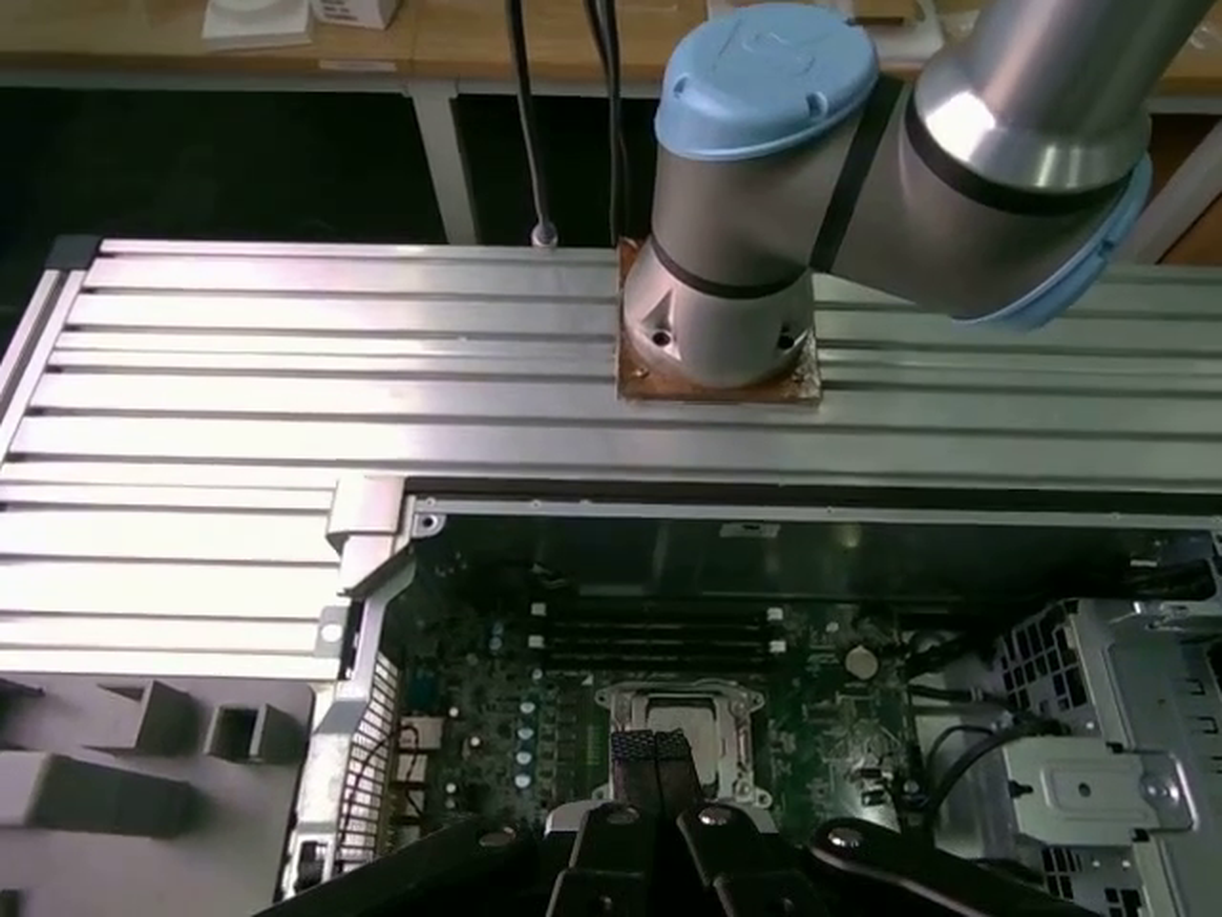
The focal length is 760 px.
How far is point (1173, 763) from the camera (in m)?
0.371
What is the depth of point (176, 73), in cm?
99.9
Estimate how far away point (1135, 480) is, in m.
0.560
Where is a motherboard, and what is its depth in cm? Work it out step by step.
Position in the image: (787, 698)
Opposite edges: (402, 719), (908, 707)
Size in pixels = √((908 - 402)² + (719 - 707)²) = 506 px
Real size ≈ 30.2 cm
Depth = focal length × real size / size in pixels = 760 × 30.2 / 506 = 45.4 cm
